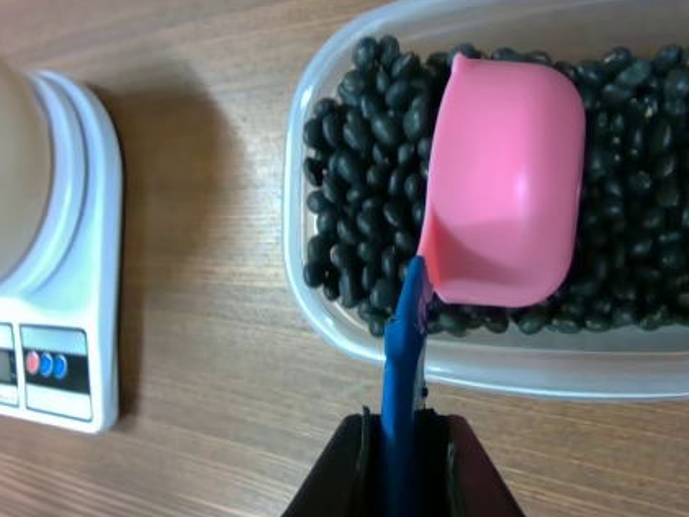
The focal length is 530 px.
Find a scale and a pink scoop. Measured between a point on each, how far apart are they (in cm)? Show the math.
Scale: pixel (33, 324), depth ≈ 32.3 cm
Pink scoop: pixel (496, 249), depth ≈ 13.5 cm
Difference across the image ≈ 25.7 cm
Depth difference = 32.3 - 13.5 = 18.8 cm
Total distance = √(difference across the image² + depth difference²) = √(25.7² + 18.8²) = 31.8 cm
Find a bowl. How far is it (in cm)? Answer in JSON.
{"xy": [575, 5], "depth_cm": 15.2}
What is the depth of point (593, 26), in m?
0.160
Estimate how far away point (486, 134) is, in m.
0.134
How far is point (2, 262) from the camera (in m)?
0.282
